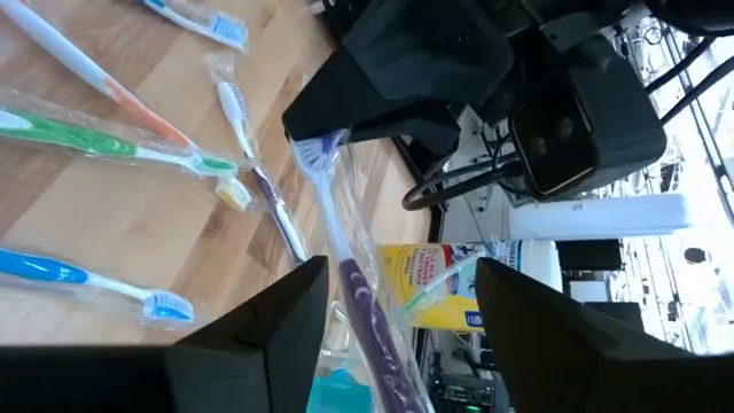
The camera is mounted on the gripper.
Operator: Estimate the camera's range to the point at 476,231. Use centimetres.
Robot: approximately 457.1 cm
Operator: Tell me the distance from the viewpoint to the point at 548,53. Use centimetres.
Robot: approximately 14.1 cm
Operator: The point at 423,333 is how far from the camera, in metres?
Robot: approximately 0.574 m
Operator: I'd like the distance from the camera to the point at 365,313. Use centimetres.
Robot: approximately 11.4 cm
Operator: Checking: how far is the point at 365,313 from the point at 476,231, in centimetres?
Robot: approximately 466.6 cm
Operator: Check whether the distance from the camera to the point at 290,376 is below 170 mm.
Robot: yes
